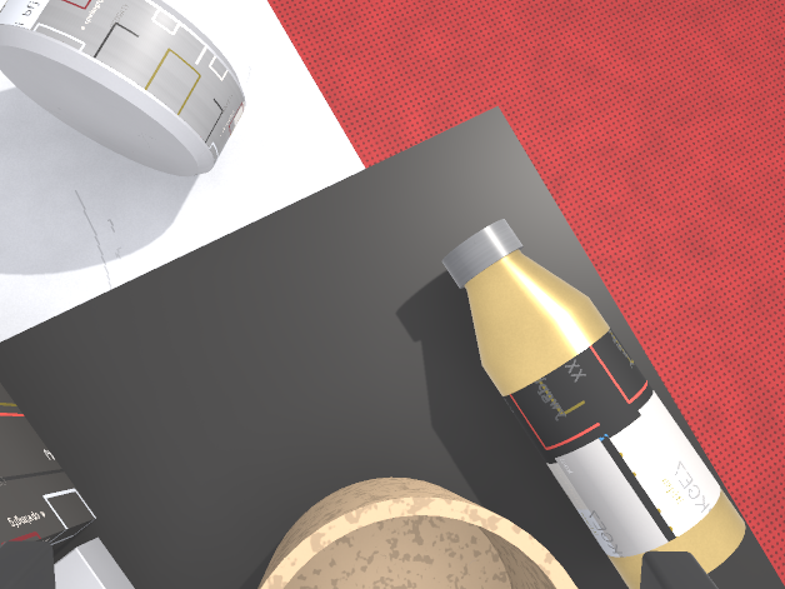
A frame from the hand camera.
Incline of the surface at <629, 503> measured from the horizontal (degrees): 33°
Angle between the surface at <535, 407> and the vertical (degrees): 33°
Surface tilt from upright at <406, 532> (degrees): 90°
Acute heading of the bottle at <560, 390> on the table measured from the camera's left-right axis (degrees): 57°
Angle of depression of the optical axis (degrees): 77°
